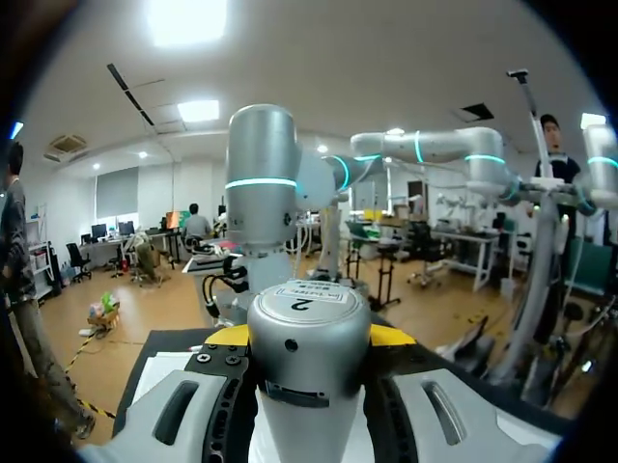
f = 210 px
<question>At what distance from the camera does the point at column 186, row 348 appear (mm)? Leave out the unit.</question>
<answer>379</answer>
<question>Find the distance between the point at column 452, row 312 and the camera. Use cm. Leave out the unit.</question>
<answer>174.6</answer>
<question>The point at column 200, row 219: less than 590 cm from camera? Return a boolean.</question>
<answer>True</answer>
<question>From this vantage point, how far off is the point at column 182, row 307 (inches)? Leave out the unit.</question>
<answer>80.2</answer>
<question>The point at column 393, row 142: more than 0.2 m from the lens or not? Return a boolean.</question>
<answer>True</answer>
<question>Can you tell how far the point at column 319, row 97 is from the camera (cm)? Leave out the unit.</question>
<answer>234.6</answer>
